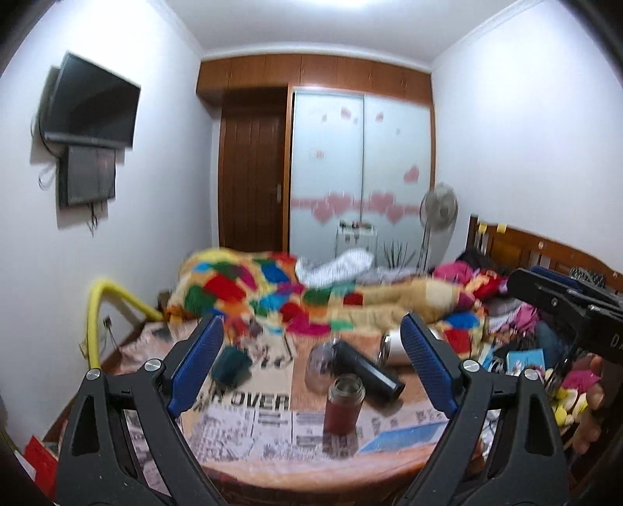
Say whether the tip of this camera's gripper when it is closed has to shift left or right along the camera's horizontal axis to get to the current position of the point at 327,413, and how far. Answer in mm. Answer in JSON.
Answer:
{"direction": "right", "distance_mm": 26}

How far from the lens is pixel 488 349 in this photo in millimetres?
793

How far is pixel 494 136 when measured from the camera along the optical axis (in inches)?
49.04

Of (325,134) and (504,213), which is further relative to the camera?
(325,134)

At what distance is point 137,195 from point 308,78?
193.4 cm

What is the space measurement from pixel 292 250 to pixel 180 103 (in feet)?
6.26

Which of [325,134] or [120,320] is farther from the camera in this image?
[325,134]

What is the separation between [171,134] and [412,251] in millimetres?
2686

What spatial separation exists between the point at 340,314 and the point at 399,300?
0.809 feet

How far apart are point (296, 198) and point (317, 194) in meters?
0.21

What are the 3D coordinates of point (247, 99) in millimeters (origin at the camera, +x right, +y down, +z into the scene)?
(-774, -1798, 2366)

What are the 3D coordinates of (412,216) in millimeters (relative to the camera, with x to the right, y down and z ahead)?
(1075, -367, 2386)

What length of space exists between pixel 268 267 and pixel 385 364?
86.0 centimetres

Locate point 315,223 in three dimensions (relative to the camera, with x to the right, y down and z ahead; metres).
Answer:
(0.034, -0.276, 2.410)

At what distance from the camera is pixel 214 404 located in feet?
1.30

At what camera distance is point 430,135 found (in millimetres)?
2177

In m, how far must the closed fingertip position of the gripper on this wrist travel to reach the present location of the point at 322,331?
0.74

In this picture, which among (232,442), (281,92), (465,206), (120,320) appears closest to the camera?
(232,442)

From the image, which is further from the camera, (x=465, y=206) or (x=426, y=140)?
(x=426, y=140)

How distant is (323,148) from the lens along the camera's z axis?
7.319 ft

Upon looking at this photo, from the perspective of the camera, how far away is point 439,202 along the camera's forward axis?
6.009 feet

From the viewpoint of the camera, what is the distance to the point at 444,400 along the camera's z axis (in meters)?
0.06

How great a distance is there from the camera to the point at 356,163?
2266 mm

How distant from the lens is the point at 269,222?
2980mm

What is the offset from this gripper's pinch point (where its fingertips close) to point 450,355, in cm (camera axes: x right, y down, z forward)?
(5.5, 0.6, -5.5)

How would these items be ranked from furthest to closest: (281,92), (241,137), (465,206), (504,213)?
1. (241,137)
2. (281,92)
3. (465,206)
4. (504,213)

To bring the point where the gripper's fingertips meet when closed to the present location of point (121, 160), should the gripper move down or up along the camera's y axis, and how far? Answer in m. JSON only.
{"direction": "up", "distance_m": 0.621}
